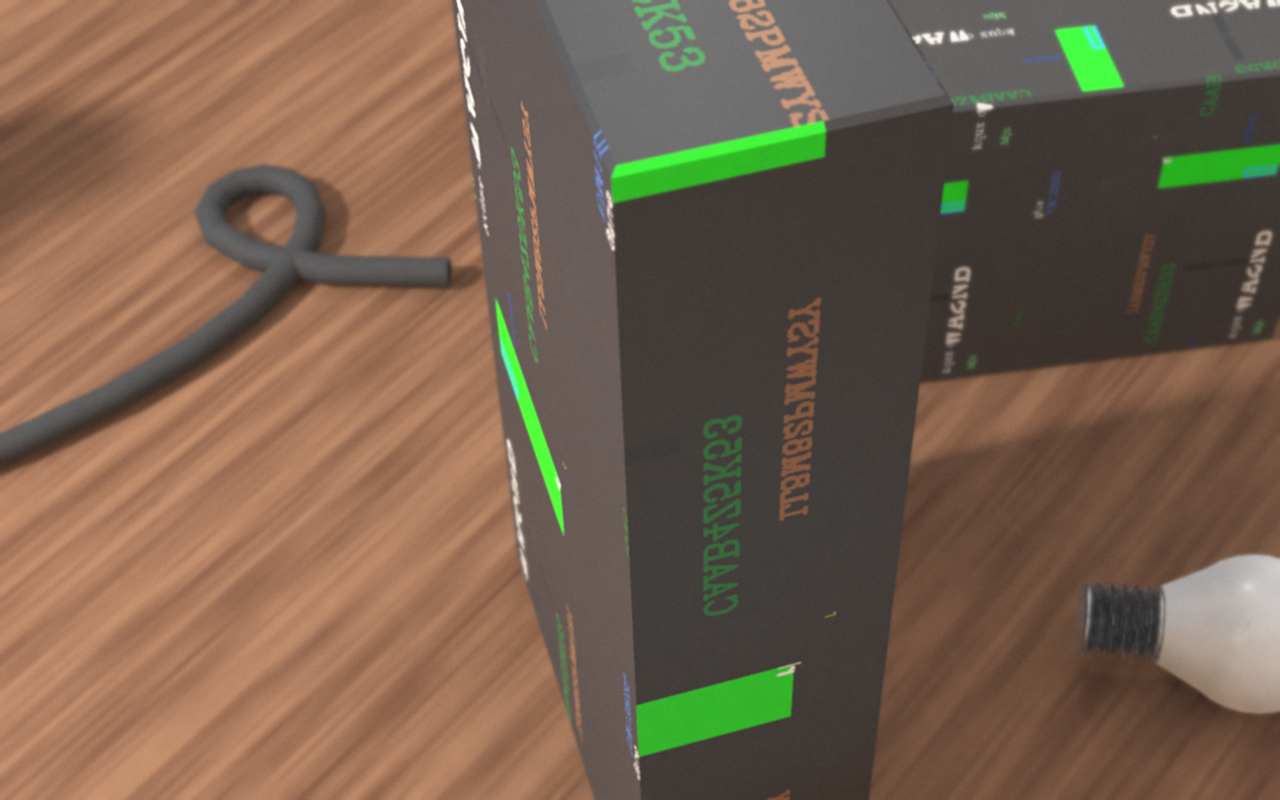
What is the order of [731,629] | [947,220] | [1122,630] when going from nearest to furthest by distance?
[731,629] → [1122,630] → [947,220]

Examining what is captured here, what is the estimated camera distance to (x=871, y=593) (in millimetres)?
265

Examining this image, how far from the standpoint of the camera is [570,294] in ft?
0.789

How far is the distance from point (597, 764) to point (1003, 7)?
0.537 feet

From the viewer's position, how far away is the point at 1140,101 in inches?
14.38

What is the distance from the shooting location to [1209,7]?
0.378 metres

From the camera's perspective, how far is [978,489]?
398 millimetres

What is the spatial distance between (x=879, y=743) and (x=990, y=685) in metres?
0.025

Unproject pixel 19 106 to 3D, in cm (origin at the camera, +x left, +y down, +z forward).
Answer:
(15.2, -7.2, 48.4)

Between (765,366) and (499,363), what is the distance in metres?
0.120

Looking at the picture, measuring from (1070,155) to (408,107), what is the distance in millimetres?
176

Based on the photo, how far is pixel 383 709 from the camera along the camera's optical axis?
0.367 meters

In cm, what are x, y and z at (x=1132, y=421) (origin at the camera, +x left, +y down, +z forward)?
(-10.2, 0.4, 40.8)

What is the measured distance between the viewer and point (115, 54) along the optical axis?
49.7cm

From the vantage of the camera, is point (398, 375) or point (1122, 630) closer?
point (1122, 630)

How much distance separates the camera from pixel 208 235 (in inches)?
17.51

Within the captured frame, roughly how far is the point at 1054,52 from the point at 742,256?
0.180 meters

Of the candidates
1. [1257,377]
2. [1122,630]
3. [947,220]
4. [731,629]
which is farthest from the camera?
[1257,377]

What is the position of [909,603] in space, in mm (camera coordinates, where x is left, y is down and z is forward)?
(-52, 39, 380)

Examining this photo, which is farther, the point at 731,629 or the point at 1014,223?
the point at 1014,223

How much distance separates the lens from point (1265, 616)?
13.49 inches

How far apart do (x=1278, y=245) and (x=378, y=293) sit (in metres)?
0.192
